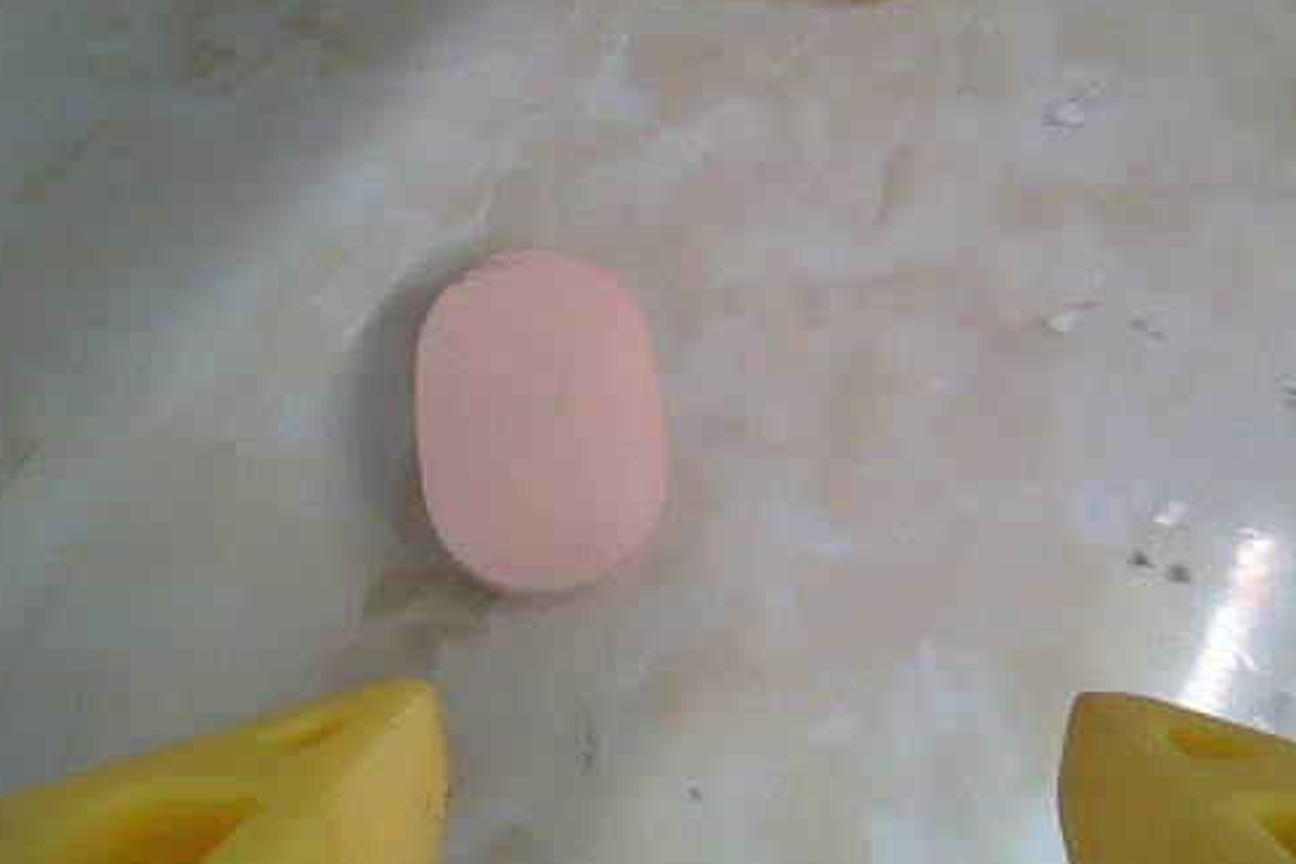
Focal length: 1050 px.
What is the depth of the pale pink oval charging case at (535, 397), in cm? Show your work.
True size: about 6.5 cm
Edge pixels: (519, 256), (559, 593)
Size in the image = sqrt((559 - 519)^2 + (593 - 256)^2) = 339 px
Depth = focal length * true size / size in the image = 1050 * 6.5 / 339 = 20.1 cm
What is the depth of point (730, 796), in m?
0.179
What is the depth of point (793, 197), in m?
0.220
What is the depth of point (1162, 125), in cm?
24.0
